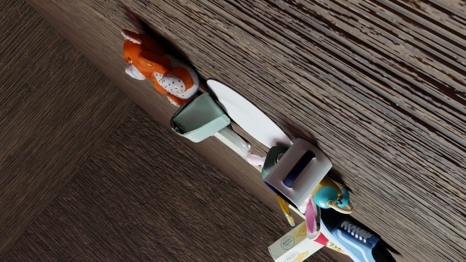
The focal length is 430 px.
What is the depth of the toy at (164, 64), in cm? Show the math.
Endpoints: (121, 32), (199, 85)
Physical span ≈ 18.9 cm
Span in pixels = √((199 - 121)² + (85 - 32)²) = 94 px
Depth = focal length × physical span / span in pixels = 430 × 18.9 / 94 = 86.5 cm
